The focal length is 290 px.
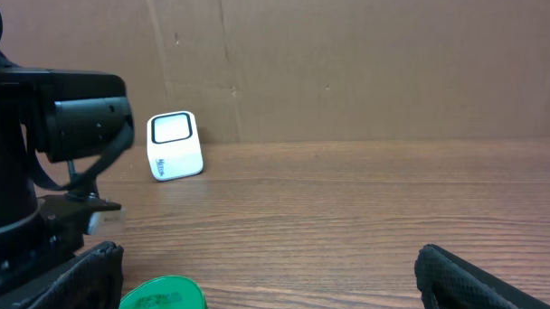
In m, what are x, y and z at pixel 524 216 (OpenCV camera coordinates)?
(0.321, 0.080, 0.372)

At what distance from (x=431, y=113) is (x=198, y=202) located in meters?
0.47

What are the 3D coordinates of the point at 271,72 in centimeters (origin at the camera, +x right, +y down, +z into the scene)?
(-0.6, -16.4, 58.4)

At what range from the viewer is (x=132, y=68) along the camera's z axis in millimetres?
622

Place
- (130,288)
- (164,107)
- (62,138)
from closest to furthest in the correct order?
(62,138) < (130,288) < (164,107)

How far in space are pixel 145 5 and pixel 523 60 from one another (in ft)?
2.31

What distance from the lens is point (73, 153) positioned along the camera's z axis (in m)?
0.22

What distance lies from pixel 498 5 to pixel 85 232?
0.67 m

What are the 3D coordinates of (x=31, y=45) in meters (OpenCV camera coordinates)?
(-0.531, -0.238, 0.634)

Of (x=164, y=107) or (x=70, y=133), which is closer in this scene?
(x=70, y=133)

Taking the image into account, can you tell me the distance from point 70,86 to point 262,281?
0.25 meters

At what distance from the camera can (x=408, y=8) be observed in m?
0.50

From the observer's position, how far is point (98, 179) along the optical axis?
0.55 m

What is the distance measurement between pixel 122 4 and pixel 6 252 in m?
0.52

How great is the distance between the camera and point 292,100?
604mm

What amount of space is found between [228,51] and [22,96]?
0.42m

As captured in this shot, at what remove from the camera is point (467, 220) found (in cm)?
37.5

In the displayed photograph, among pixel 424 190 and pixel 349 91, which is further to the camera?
pixel 349 91

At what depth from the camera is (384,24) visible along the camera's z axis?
20.38 inches

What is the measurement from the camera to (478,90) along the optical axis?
1.780ft

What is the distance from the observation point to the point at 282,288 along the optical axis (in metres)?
0.30

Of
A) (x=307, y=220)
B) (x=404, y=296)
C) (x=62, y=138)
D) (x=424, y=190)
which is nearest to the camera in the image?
(x=62, y=138)

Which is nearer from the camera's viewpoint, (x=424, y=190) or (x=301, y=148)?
(x=424, y=190)
